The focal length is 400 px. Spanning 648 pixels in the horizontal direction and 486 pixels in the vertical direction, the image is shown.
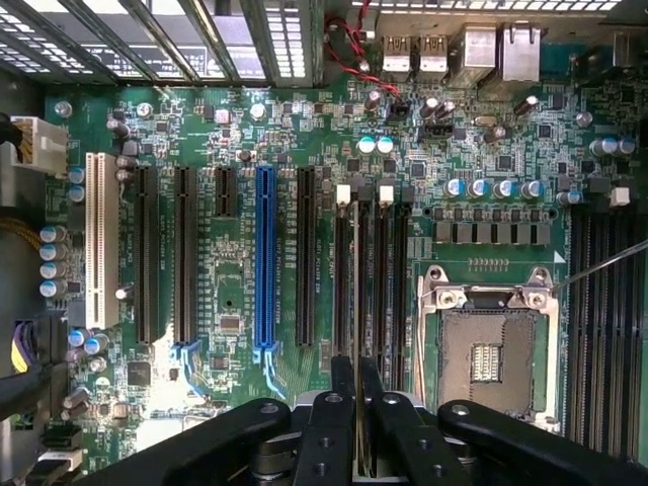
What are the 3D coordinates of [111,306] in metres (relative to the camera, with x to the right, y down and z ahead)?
(-0.105, 0.029, 0.197)

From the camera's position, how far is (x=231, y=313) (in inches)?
8.19

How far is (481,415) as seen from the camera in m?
0.098

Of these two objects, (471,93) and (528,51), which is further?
(471,93)

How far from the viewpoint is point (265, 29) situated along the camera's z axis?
0.148 metres

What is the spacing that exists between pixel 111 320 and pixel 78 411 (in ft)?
0.171

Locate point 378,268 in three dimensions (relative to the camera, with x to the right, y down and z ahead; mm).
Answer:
(28, 11, 205)

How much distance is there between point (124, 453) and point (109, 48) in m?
0.199

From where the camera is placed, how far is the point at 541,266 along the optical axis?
0.681 feet

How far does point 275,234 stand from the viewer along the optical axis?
20.5 cm

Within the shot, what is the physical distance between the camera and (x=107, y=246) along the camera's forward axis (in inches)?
7.66

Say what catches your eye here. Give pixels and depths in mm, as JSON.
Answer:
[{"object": "motherboard", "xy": [244, 152], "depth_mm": 203}]

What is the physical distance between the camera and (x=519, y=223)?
0.206 m

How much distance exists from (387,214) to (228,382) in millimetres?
120

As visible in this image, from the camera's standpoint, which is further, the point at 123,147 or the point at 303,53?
the point at 123,147

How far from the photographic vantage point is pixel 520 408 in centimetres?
20.9

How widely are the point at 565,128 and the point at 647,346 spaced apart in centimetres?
12.4
